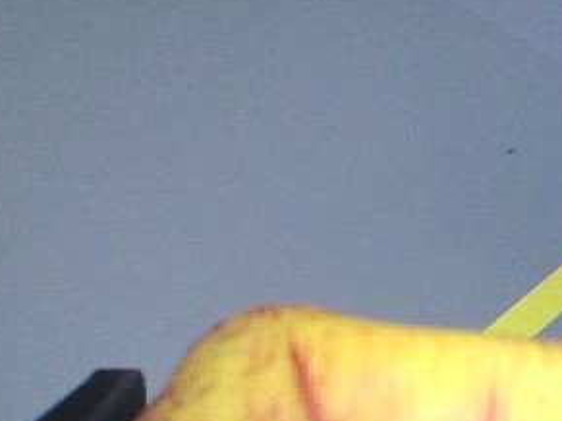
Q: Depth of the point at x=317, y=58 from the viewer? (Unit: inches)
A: It's roughly 68.0 inches from the lens.
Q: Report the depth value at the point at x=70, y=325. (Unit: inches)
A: It's roughly 57.0 inches from the lens.
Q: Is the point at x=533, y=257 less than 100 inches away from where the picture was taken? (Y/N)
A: Y
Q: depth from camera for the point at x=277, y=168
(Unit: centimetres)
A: Approximately 157.1 centimetres.
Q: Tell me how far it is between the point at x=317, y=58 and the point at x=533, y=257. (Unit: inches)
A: ~23.4 inches
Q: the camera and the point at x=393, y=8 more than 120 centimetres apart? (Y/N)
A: Y
